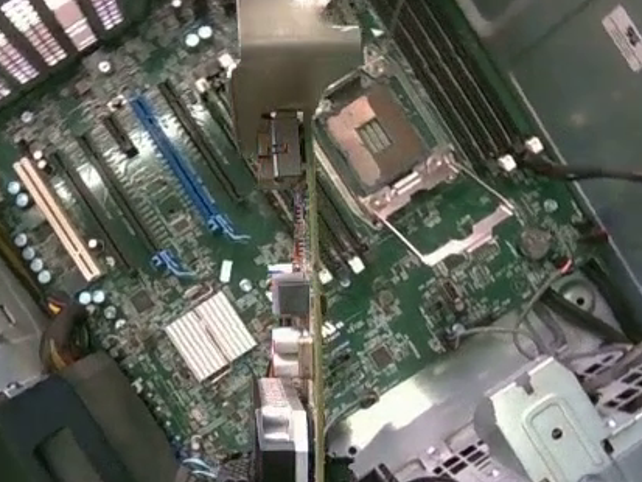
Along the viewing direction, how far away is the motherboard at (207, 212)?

378mm

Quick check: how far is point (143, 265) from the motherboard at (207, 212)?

53mm

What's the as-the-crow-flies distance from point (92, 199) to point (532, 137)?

279mm

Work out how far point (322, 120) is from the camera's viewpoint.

399mm

